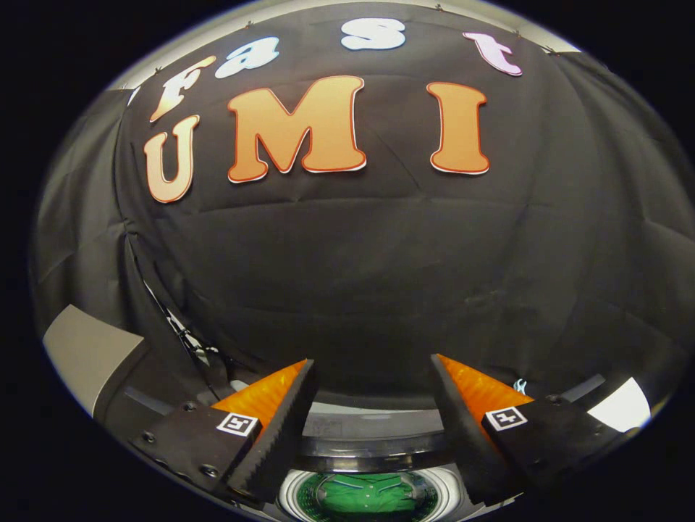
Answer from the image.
dist the surface at column 331, row 384 to the surface at column 525, row 304: 84.8 centimetres
the surface at column 258, row 177 distance from lens: 56.2 centimetres
the surface at column 351, row 194 z-depth: 55.1 centimetres
the surface at column 398, row 306 camera distance: 65.7 centimetres
distance from the surface at column 410, row 139 to the surface at column 351, row 194: 21.2 centimetres
nearest pick (the surface at column 252, row 274, the surface at column 331, row 384): the surface at column 252, row 274
depth order the surface at column 410, row 139 vs the surface at column 525, row 304 - farther: the surface at column 525, row 304
direct distance the surface at column 258, row 177–the surface at column 398, row 306: 56.4 centimetres
